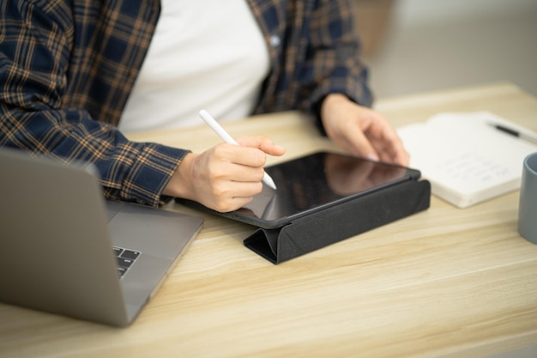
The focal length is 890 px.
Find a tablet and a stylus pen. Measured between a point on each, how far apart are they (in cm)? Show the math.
Tablet: pixel (315, 186), depth ≈ 111.5 cm
Stylus pen: pixel (229, 141), depth ≈ 109.3 cm
Offset across the image ≈ 12.0 cm
Depth offset = 111.5 - 109.3 = 2.2 cm
Straight-line distance = √(offset across the image² + depth offset²) = √(12.0² + 2.2²) = 12.2 cm
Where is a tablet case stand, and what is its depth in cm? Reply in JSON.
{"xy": [340, 221], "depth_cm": 106.2}
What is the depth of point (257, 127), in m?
1.37
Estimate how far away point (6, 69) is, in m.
1.15
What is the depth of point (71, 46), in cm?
127.5
